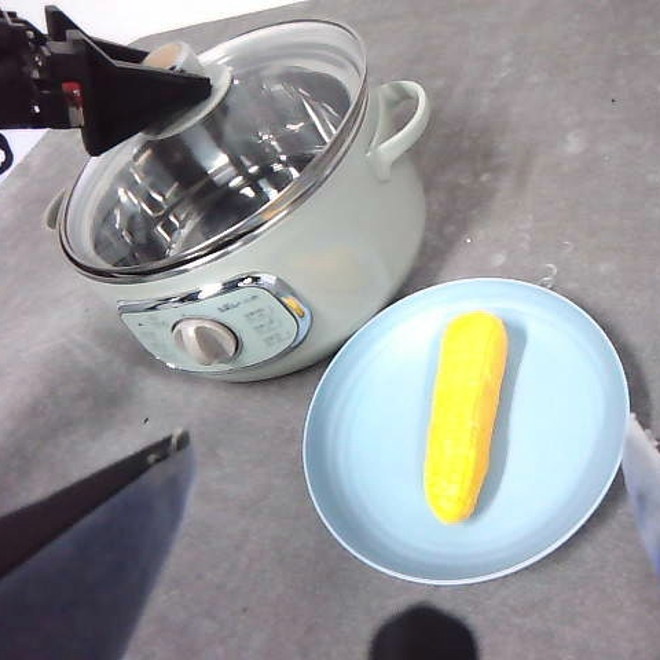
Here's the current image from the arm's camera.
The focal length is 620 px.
Sorting by position in the frame with the lowest in the image listed first, which of the corn or the lid comes first? The corn
Sliding the camera sideways to centre the corn, which way should it move, left or right? Right
If a reach ended at the corn instead of the lid, which way must the arm go to fix it, left or right? Left
Reading the image from its top edge downward, does the lid come before the corn? Yes
If I crop the image to keep only what lies left of the gripper, will the lid still be in the crop? Yes
